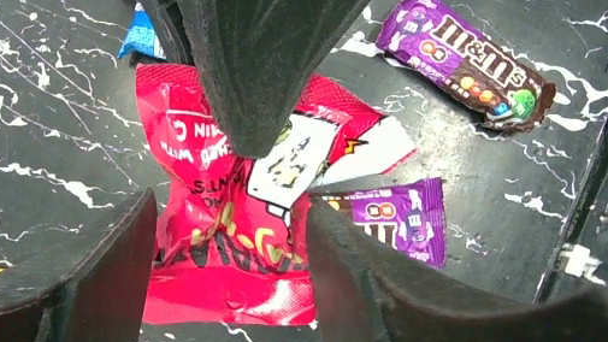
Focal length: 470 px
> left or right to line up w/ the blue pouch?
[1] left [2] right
1
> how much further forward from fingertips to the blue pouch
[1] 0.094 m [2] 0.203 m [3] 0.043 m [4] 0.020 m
2
